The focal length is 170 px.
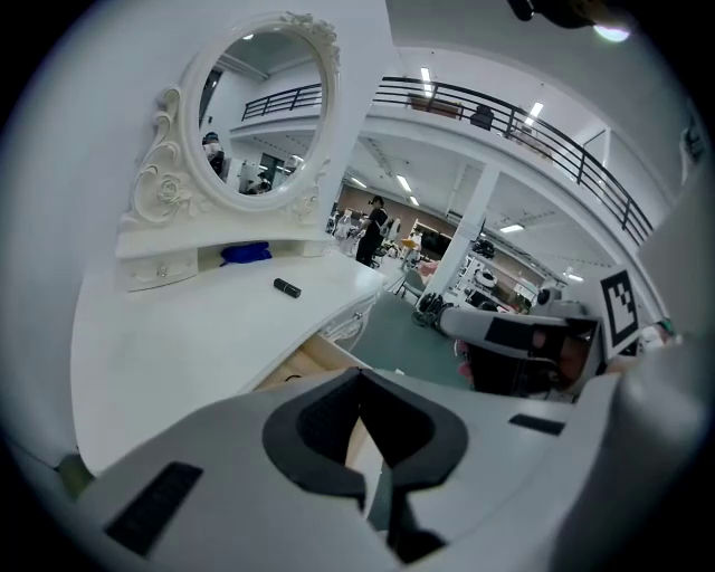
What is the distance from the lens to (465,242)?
6.906 ft

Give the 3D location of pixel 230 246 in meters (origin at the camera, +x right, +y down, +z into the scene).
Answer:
(-0.395, -0.126, 0.451)

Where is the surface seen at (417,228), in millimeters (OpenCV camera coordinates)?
(1670, -1594, 4360)

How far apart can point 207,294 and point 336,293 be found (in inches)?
13.19

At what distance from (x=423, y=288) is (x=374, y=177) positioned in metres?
3.28

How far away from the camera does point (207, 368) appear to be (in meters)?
0.17

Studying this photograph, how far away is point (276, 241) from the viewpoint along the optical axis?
594 millimetres

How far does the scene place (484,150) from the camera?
162.5 cm

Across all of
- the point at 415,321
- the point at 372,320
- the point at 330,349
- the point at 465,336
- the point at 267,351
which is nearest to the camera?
the point at 465,336

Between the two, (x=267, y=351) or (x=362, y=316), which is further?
(x=362, y=316)

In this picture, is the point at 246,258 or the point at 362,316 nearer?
the point at 246,258

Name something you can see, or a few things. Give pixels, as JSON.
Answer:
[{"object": "oval mirror", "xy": [259, 112]}]

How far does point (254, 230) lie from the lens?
46.1 centimetres

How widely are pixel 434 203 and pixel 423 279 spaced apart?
2482 millimetres

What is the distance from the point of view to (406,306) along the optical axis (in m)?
2.60

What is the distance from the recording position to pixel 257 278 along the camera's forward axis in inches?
16.30

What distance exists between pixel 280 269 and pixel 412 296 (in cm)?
302.2

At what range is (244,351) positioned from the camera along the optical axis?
0.744ft
